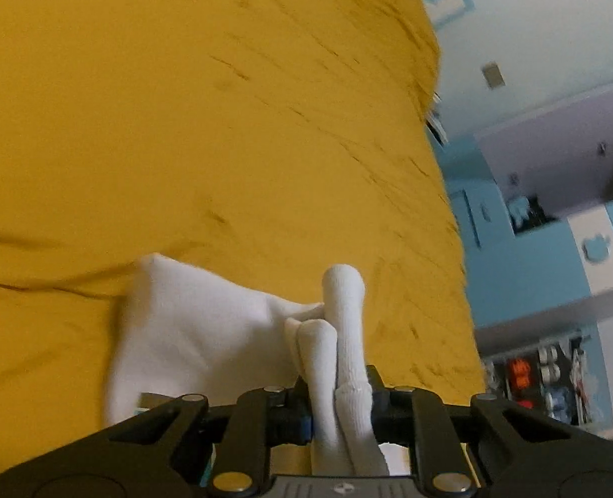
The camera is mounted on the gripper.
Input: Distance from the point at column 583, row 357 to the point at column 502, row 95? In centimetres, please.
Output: 155.3cm
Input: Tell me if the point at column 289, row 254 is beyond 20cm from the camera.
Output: yes
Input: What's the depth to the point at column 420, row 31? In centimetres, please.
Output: Around 132.6cm.
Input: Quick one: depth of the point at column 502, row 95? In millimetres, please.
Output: That's 1859mm.
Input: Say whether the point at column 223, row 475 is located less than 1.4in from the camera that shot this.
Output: no
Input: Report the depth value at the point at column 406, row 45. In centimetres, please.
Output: Looks like 127.1cm.
